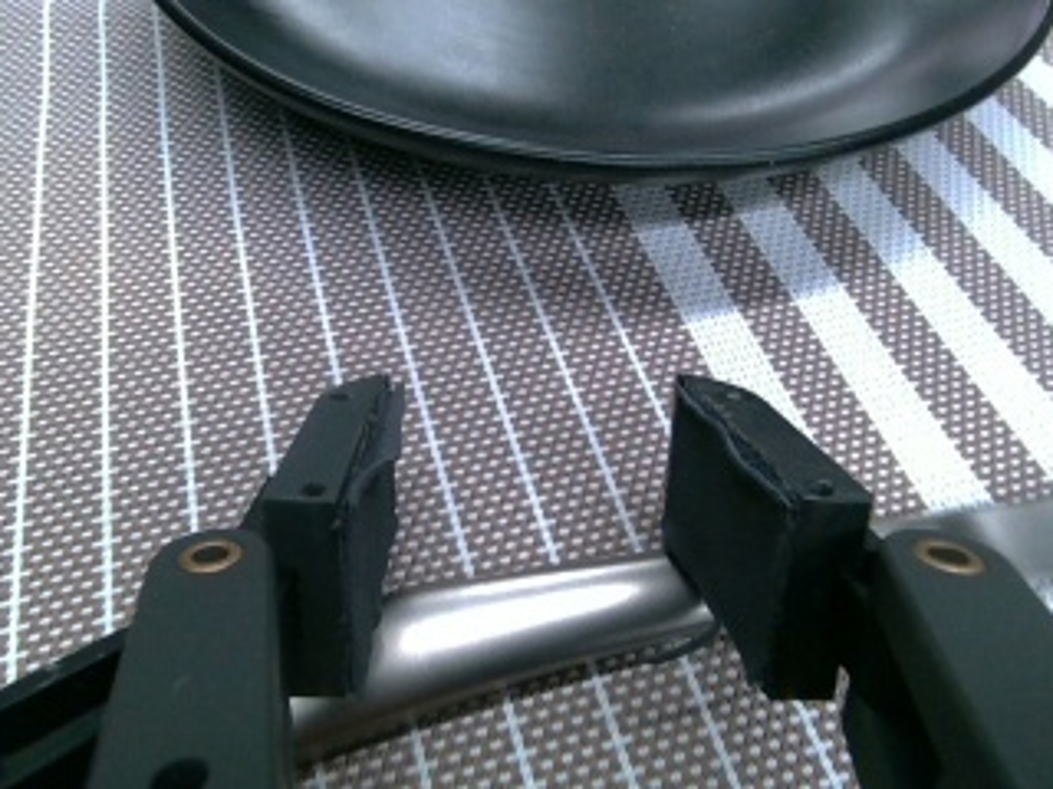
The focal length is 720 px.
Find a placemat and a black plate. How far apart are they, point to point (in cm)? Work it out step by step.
Placemat: at (133, 258), depth ≈ 13.6 cm
Black plate: at (600, 90), depth ≈ 15.6 cm
Difference across the image ≈ 10.2 cm
Depth difference = 15.6 − 13.6 = 2.0 cm
Straight-line distance = √(difference across the image² + depth difference²) = √(10.2² + 2.0²) = 10.4 cm
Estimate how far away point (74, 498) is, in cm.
11.0
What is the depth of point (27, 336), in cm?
12.6
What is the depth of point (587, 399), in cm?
12.2
